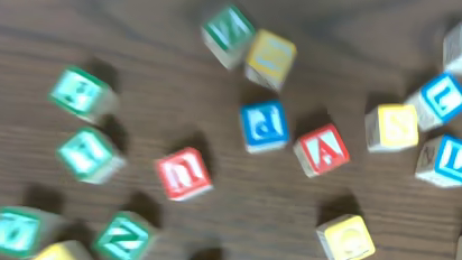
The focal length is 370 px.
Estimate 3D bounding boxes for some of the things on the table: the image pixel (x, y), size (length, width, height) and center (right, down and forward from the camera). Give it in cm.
green letter cube: [89, 154], [3.6, 3.3, 3.1], [-10.0, 2.1, 28.1] cm
green letter cube: [80, 93], [3.6, 3.0, 3.0], [-10.8, -2.3, 29.1] cm
blue letter cube: [264, 126], [3.4, 3.2, 3.0], [2.5, 0.0, 28.5] cm
red letter cube: [320, 151], [3.2, 3.1, 3.0], [6.8, 1.8, 28.1] cm
yellow letter cube: [270, 57], [3.3, 3.3, 3.1], [3.1, -5.2, 29.7] cm
green letter cube: [229, 35], [3.4, 3.2, 3.0], [-0.1, -7.0, 30.1] cm
yellow letter cube: [388, 127], [3.2, 3.2, 3.1], [12.6, 0.1, 28.5] cm

